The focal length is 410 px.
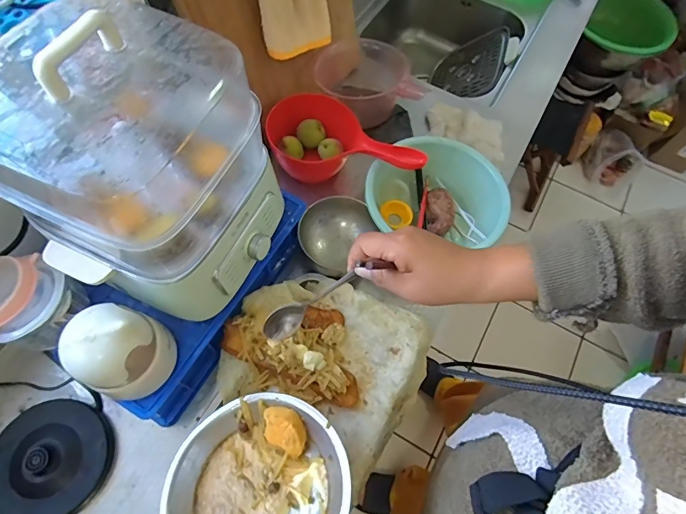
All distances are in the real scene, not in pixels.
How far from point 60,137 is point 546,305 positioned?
422mm

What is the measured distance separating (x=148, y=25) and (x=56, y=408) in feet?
1.620

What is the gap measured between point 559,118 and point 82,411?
5.936ft

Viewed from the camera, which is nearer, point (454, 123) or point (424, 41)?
point (454, 123)

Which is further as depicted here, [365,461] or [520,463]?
[365,461]

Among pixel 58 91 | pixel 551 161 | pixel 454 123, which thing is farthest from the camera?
pixel 551 161

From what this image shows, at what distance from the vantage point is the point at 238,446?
46.7 centimetres

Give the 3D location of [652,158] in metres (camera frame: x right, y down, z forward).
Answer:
(1.424, -0.455, 1.893)

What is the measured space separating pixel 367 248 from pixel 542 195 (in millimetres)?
1605

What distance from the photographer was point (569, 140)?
5.594 feet

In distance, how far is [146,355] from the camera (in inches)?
17.81

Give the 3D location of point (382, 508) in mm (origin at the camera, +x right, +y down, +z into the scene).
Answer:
(115, 723, 1182)

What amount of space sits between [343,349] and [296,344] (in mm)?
79

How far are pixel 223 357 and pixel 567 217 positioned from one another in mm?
1675

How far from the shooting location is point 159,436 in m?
0.558

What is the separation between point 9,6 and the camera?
1.846ft

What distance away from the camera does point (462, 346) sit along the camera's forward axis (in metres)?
1.438

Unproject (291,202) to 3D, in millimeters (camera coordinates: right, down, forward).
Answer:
(-79, -84, 633)

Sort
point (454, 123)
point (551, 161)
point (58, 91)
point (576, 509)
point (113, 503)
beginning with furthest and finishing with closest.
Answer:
point (551, 161) → point (454, 123) → point (113, 503) → point (58, 91) → point (576, 509)

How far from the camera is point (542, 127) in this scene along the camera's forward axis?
1.639 meters

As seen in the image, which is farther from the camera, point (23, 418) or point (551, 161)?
point (551, 161)

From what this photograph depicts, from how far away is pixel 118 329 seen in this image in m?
0.411

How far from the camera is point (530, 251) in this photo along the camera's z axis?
1.216ft
